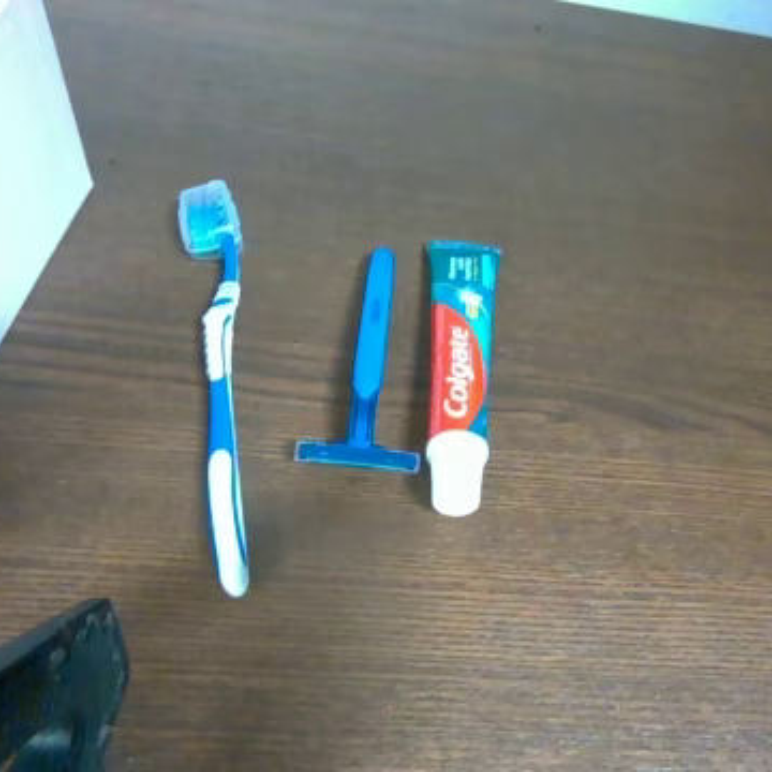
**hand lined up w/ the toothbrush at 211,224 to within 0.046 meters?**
No.

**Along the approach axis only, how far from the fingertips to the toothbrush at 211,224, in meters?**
0.23 meters.

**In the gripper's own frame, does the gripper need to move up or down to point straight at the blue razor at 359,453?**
Down.

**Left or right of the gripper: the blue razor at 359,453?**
Left.

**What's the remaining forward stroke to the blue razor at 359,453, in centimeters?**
15 centimeters.

